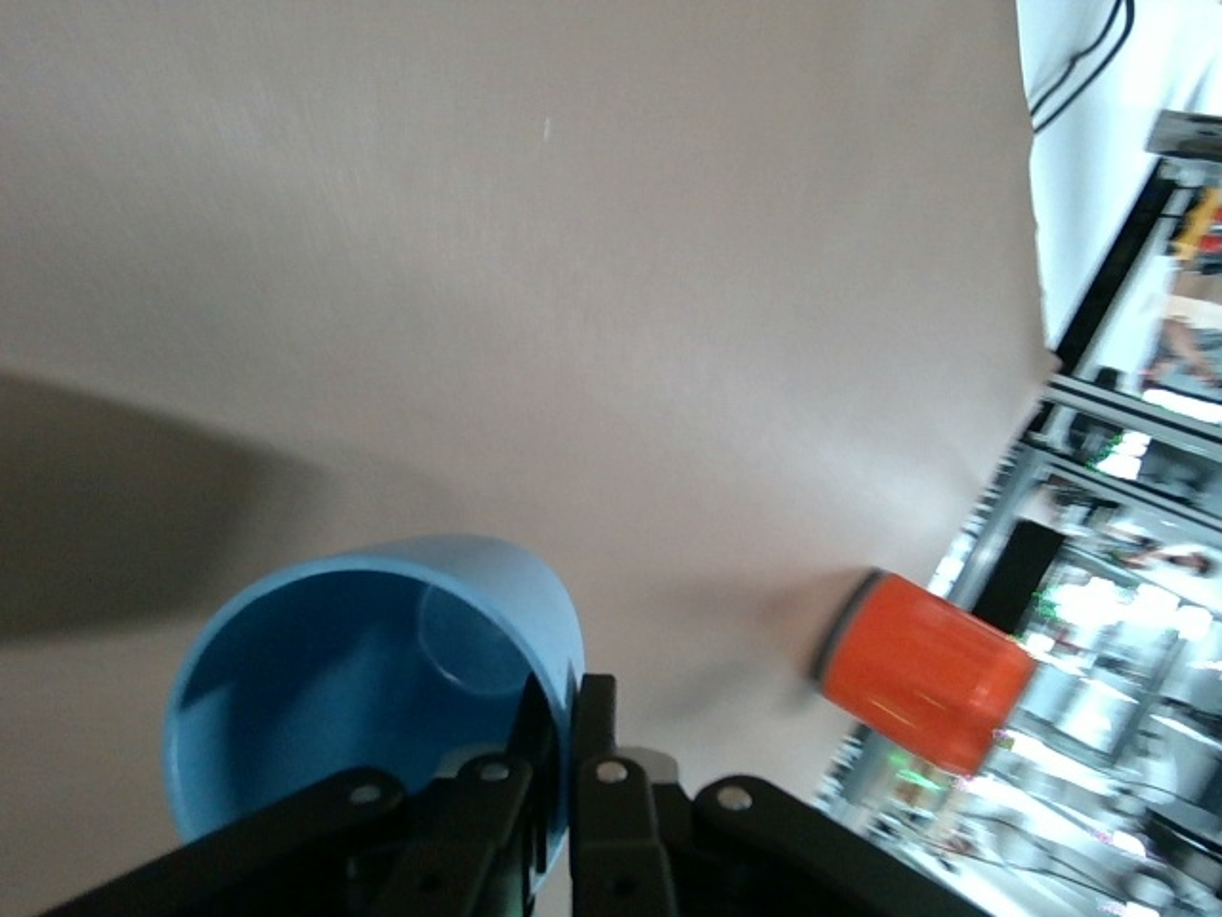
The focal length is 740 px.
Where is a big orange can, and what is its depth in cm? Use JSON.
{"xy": [930, 677], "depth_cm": 83.4}
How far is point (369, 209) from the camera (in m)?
0.225
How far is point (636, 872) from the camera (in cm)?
9.0
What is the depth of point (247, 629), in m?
0.166
